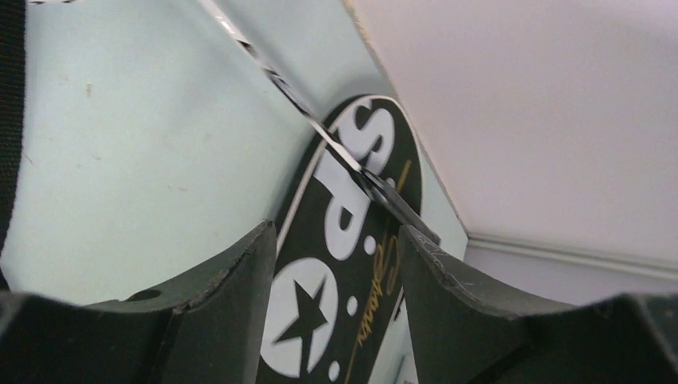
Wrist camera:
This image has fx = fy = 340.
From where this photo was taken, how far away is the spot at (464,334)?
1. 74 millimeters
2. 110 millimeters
1. 74 millimeters
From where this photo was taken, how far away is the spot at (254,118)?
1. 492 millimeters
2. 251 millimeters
2. 251 millimeters
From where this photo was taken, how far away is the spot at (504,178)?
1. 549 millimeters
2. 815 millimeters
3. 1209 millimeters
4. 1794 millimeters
1. 549 millimeters
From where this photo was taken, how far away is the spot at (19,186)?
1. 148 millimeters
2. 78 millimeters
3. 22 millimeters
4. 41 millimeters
1. 148 millimeters
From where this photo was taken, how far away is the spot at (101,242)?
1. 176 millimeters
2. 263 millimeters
1. 176 millimeters
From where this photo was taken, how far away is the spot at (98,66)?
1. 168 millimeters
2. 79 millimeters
1. 168 millimeters
